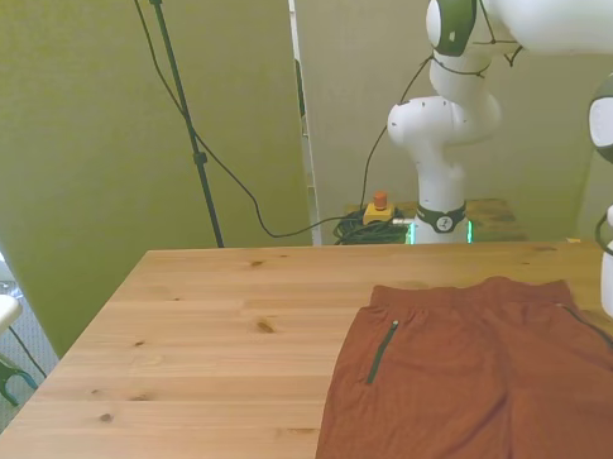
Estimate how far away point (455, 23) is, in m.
0.721
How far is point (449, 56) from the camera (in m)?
0.776
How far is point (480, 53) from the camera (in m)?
0.779
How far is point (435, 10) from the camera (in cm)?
73.6
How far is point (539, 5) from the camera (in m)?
0.576
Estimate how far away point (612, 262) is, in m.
0.432
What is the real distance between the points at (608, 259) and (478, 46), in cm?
46.4
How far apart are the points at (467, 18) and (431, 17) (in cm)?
6.2
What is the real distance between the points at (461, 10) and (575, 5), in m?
0.193
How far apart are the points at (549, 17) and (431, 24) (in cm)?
21.9
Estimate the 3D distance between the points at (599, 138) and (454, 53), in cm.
36.4
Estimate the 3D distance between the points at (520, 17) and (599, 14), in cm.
8.7
